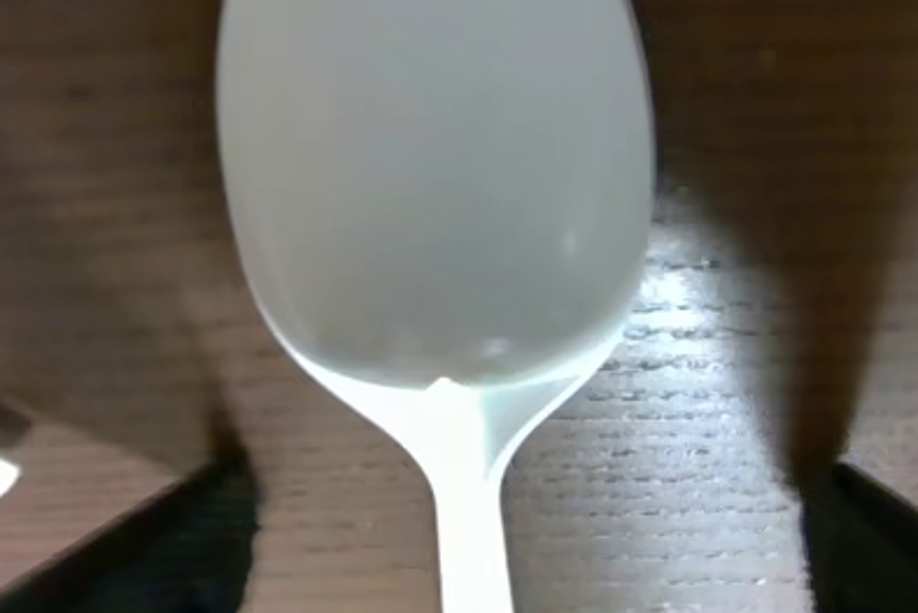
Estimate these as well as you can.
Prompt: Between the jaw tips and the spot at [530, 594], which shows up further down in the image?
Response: the spot at [530, 594]

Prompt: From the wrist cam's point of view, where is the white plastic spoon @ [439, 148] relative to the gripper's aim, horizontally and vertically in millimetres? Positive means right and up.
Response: [-6, +51]

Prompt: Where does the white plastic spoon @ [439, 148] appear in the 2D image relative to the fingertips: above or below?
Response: above

